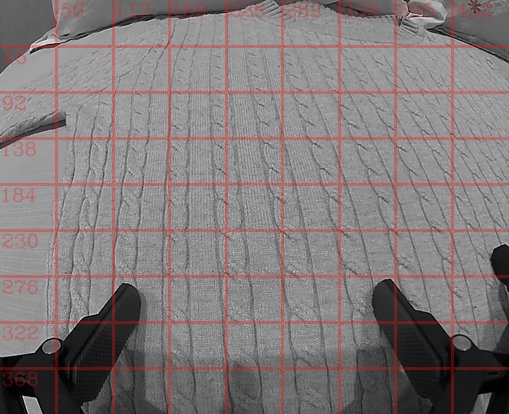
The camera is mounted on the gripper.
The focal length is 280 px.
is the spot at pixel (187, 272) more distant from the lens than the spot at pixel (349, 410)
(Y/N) Y.
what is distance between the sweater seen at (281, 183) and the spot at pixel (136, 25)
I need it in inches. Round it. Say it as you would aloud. Eleven inches.
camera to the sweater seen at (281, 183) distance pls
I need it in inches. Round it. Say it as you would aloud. Five inches.
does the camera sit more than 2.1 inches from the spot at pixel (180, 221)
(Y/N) Y.
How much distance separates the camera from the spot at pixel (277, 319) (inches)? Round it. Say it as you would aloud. Four inches.
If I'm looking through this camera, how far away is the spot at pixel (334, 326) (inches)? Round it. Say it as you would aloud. Four inches.
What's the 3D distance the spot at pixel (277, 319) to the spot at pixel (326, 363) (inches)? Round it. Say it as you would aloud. One inch.
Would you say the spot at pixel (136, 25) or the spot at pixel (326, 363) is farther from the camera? The spot at pixel (136, 25).
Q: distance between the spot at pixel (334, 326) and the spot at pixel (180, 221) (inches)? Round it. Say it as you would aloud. Three inches.
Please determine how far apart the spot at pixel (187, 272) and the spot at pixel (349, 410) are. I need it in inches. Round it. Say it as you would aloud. Four inches.
